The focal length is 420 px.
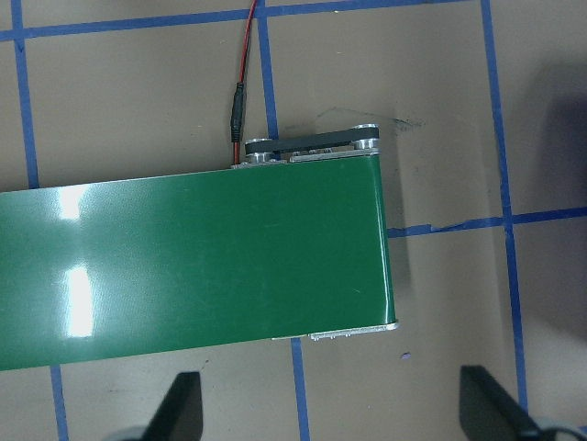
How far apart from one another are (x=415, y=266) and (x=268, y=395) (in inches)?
7.96

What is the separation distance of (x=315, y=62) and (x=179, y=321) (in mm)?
283

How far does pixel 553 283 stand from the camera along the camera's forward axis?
0.455m

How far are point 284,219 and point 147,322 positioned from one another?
147mm

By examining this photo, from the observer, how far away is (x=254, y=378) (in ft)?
1.429

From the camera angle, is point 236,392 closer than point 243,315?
No

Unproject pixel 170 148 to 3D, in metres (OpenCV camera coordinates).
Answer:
(-0.130, -0.070, 0.427)

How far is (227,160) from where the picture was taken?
1.411 feet

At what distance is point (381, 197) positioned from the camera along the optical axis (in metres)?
0.376

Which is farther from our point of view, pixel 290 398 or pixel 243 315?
pixel 290 398

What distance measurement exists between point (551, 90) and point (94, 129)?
47.6cm

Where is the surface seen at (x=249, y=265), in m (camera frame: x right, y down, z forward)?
(-0.043, 0.042, 0.368)

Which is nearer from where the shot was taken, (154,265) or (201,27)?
(154,265)

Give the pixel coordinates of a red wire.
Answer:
(244, 62)

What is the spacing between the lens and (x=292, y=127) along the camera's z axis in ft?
1.423

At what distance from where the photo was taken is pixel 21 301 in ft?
1.169

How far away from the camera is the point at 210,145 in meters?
0.429

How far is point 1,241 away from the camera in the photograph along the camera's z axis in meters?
0.355
